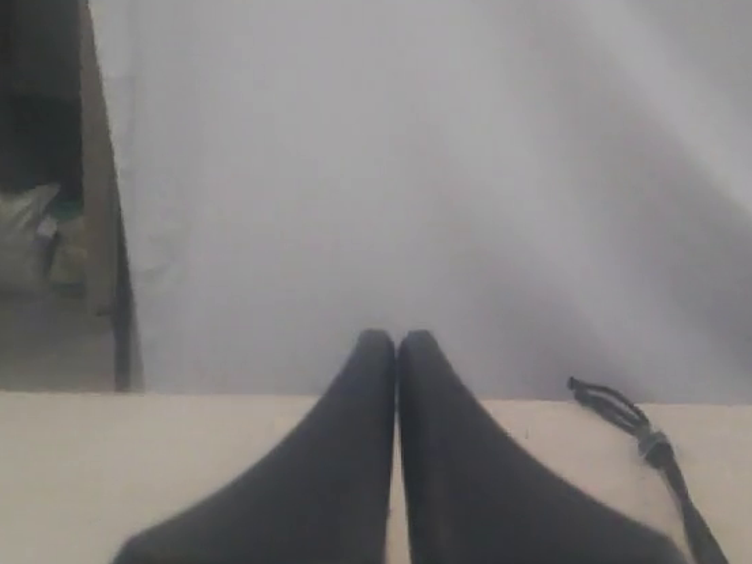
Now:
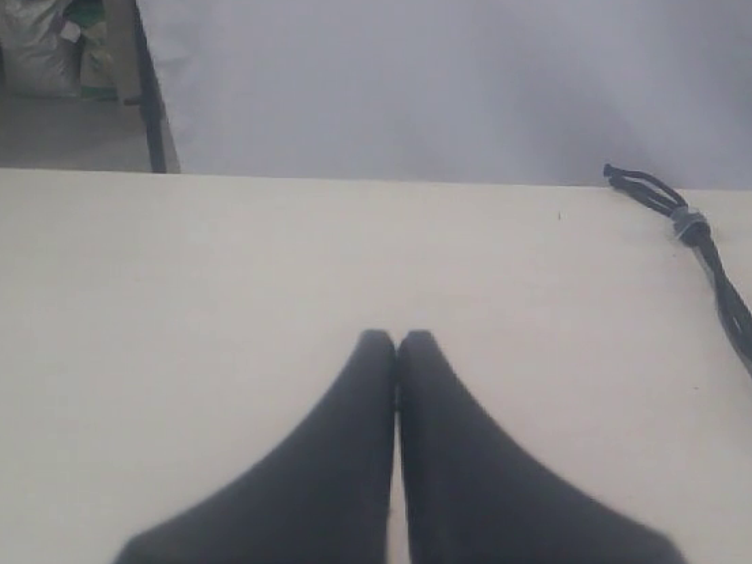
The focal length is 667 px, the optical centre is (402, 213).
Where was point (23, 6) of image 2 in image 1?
[4, 202]
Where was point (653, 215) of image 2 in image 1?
[618, 432]
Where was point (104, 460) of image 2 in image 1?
out of view
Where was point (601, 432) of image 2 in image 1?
out of view
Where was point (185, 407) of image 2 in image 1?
out of view
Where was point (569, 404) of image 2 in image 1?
out of view
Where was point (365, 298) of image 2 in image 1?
hidden
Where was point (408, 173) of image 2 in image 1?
hidden
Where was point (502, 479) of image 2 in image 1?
on the gripper
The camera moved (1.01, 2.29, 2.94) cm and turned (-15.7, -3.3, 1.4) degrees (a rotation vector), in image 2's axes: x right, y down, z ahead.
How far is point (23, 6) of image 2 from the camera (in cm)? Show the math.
In image 1: (4, 202)
Lens distortion: small
Without the rotation = (4, 202) rotated by (15.7, 3.3, -1.4) degrees = (37, 27)
Parallax in y = 27 - 6 = 21 px
Pixels from centre = 27 - 213 = -186 px
Depth = (focal length × move down - pixels from centre × move ahead) / parallax = (667 × 2.29 - (-186) × 2.94) / 21 = (1527.43 - (-546.84)) / 21 = 2074.27 / 21 = 98.8 cm
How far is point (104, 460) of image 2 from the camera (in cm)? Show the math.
In image 1: out of view, so can't triangulate
Estimated depth ≈ 35.6 cm
